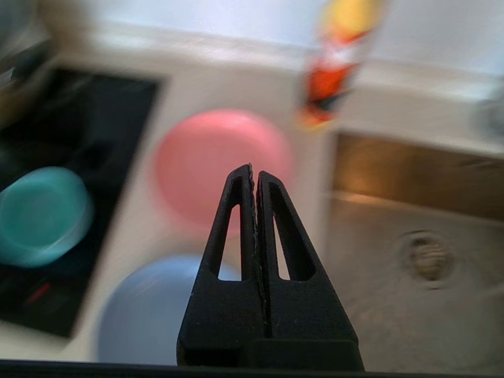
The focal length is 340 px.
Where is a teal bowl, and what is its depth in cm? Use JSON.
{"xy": [38, 216], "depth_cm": 48.4}
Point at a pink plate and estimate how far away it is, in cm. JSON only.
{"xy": [224, 138], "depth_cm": 54.0}
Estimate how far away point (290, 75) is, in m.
0.580
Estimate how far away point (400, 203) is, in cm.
69.6
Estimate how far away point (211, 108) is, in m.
0.564
